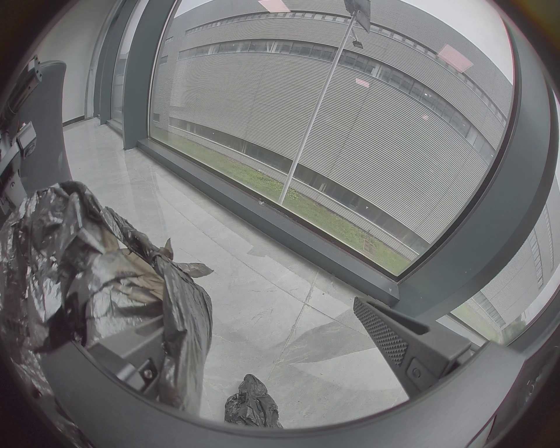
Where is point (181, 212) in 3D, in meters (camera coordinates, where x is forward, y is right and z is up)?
(0.393, -0.286, 0.035)

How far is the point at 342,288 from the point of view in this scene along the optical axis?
0.368 metres

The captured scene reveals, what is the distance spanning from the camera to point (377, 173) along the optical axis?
0.313 metres

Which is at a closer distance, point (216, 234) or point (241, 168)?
point (216, 234)

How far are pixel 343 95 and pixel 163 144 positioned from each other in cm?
81.2

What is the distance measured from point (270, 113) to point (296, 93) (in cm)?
8.9

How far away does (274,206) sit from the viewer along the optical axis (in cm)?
46.8

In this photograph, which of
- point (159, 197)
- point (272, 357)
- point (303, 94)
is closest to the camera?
point (272, 357)

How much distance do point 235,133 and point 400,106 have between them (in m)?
0.456

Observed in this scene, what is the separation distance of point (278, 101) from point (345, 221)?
1.232ft

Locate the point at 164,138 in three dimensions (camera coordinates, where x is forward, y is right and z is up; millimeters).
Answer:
(587, -592, 442)

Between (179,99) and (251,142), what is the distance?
0.444 m

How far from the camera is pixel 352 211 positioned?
384 mm

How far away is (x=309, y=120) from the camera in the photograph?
32.6 cm

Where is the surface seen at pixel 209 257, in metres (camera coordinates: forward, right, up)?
(0.327, -0.162, -0.075)

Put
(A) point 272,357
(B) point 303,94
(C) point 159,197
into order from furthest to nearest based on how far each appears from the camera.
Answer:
(C) point 159,197, (B) point 303,94, (A) point 272,357

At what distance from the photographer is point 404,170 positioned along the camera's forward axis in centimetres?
27.9

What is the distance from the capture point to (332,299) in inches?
13.30

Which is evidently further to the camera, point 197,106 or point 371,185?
point 197,106

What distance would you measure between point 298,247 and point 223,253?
19.5cm

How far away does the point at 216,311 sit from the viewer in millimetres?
249

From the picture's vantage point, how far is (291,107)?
12.91 inches

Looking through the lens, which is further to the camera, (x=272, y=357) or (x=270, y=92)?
(x=270, y=92)
